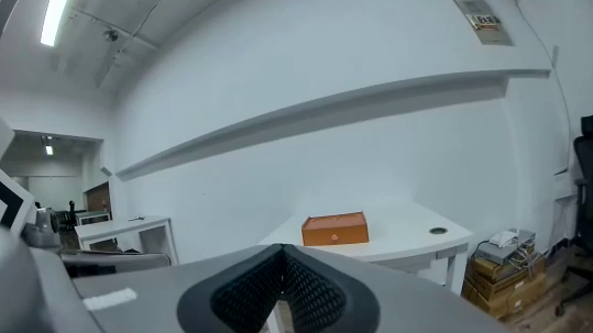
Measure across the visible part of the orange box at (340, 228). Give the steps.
Real span: about 23.9 cm
Edge pixels: (302, 233), (367, 226)
Span in the image = sqrt((367 - 302)^2 + (233 - 226)^2) = 65 px
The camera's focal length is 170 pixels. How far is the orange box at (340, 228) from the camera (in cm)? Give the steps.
Distance from the camera = focal length * real span / span in the image = 170 * 23.9 / 65 = 62.5 cm
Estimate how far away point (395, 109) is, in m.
0.985
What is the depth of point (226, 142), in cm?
144.4
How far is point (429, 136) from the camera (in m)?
0.901
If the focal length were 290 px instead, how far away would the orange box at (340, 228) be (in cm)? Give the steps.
Distance from the camera = focal length * real span / span in the image = 290 * 23.9 / 65 = 106.6 cm
